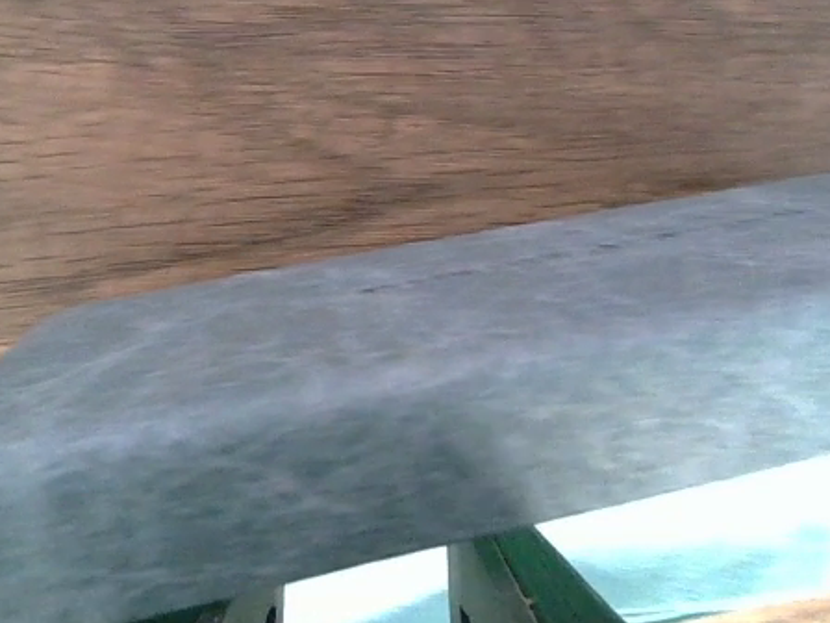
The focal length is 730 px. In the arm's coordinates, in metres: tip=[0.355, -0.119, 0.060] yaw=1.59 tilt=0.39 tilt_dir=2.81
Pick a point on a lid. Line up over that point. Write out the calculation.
Lid: at (414, 388)
Spot straight below the gripper: (330, 417)
Error right in the picture: about -0.001 m
Error up in the picture: about 0.026 m
Picture right, in the arm's axes = (cos(yaw), sin(yaw)) = (cos(1.59), sin(1.59)) = (-0.019, 1.000)
Picture up, in the arm's axes = (-sin(yaw), cos(yaw)) = (-1.000, -0.019)
Move = error right * picture right + error up * picture up = -0.001 * (-0.019, 1.000) + 0.026 * (-1.000, -0.019) = (-0.026, -0.001) m
New position = tip + move = (0.355, -0.119) + (-0.026, -0.001) = (0.329, -0.120) m
Length of the move = sqrt((-0.026)^2 + (-0.001)^2) = 0.026 m
Lined up already (within 0.02 m)? 0.026 >= 0.02, so no
